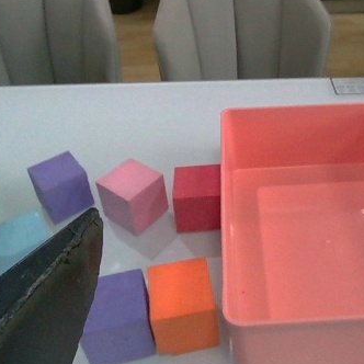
fingertip move to the pink-red bin seen at (356, 344): 8.5 cm to the right / 27.4 cm down / 15.3 cm forward
